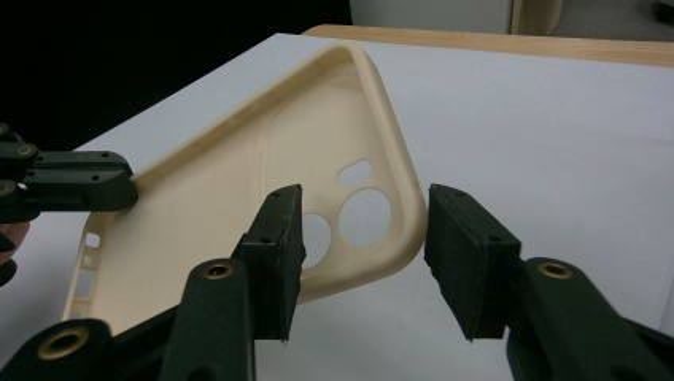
(1) Let me know the depth of the spot at 285,189. In centimeters, please.
Solution: 9.5 cm
(2) Looking at this photo, what's the depth of the spot at 444,113? In centimeters, please.
Solution: 31.9 cm
(3) Judging from the image, how far is the spot at 234,230 from the spot at 622,46? In centimeters, please.
Solution: 45.3 cm
(4) Estimate the distance between the camera and the spot at 622,46. In centimeters, please.
Solution: 37.0 cm
(5) I'd like to know the distance between the spot at 528,348 and the spot at 444,113. In centimeters, please.
Solution: 28.3 cm
